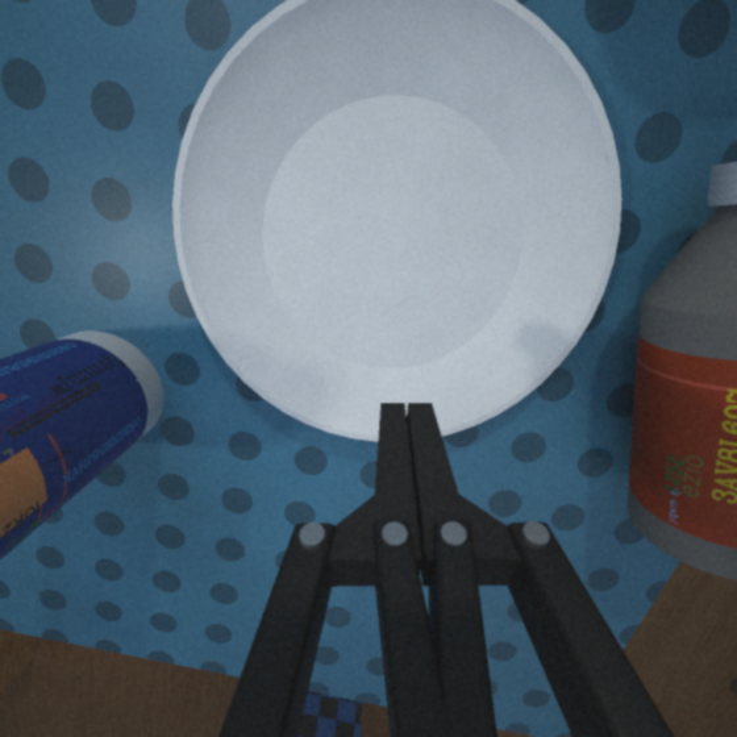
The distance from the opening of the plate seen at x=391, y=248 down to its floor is 1.4cm.
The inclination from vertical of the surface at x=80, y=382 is 0 deg.
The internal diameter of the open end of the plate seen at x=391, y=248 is 17.3cm.
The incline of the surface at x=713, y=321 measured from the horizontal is 52 deg.
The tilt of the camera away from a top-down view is 20 deg.
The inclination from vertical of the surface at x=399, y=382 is 68 deg.
